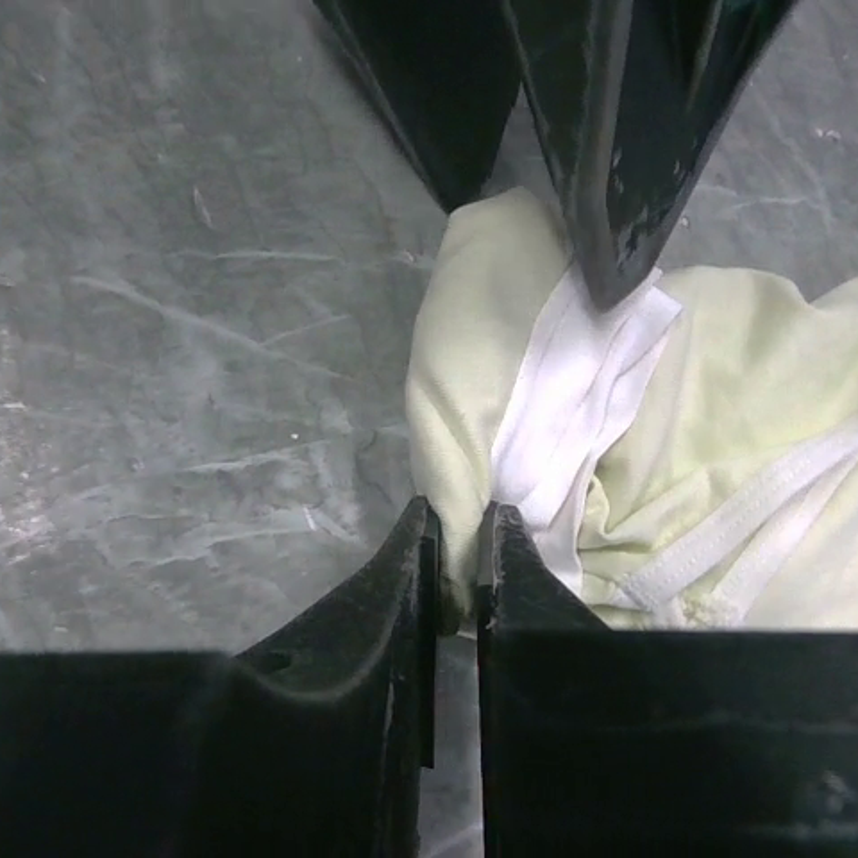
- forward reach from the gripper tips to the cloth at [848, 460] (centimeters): 1.8
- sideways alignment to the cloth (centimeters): right 7.9
